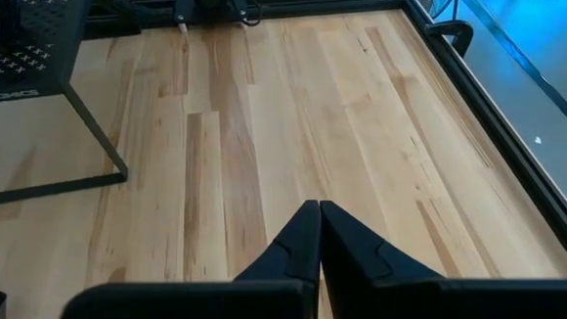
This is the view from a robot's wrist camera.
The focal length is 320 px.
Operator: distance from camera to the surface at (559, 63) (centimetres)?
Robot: It's roughly 191.0 cm from the lens.
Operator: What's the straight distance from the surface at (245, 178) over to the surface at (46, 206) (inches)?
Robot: Close to 9.0 in.
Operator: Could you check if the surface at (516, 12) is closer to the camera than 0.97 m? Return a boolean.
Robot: false
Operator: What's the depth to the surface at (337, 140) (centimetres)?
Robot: Estimated at 42.2 cm.
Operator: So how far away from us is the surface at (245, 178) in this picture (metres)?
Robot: 0.389 m.
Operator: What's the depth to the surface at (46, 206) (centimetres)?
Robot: The camera is 36.6 cm from the surface at (46, 206).
